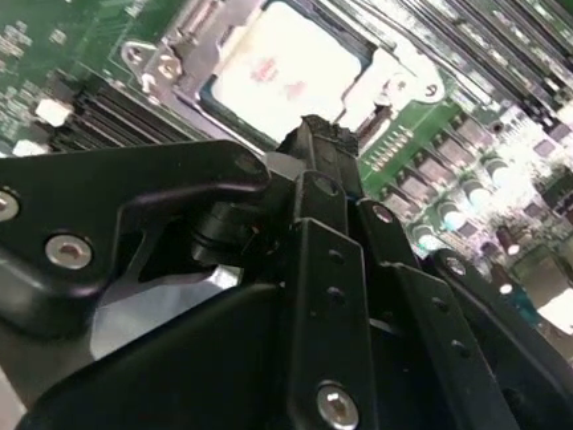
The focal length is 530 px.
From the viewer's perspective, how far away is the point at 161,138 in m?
0.20

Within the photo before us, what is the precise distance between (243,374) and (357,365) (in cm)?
1.5

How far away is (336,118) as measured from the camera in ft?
0.63

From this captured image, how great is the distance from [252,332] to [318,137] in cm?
8.0

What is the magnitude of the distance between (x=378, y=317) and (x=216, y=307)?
0.117 feet

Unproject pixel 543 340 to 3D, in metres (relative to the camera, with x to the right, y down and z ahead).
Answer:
(0.051, 0.025, 0.106)

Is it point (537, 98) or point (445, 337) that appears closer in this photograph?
point (445, 337)

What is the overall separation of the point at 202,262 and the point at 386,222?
0.04 meters

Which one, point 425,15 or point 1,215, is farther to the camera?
point 425,15

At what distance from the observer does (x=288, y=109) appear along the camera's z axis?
19.0cm

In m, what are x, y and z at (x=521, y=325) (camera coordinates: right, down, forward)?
(0.048, 0.022, 0.108)

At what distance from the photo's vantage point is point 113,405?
59 mm

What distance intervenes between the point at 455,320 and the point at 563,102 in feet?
0.41

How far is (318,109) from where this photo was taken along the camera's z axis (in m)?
0.19

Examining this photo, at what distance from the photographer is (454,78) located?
19.0 cm

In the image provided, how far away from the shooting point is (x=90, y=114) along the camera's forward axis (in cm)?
19.4

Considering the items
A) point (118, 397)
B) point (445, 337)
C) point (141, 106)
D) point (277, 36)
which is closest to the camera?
point (118, 397)

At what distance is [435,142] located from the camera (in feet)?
0.67

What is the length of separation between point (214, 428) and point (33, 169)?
46 mm

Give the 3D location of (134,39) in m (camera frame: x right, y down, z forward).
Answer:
(-0.054, -0.063, 0.184)

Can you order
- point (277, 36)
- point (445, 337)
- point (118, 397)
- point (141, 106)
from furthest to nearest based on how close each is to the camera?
point (141, 106) → point (277, 36) → point (445, 337) → point (118, 397)

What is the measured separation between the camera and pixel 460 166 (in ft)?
0.69

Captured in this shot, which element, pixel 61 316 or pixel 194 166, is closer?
pixel 61 316
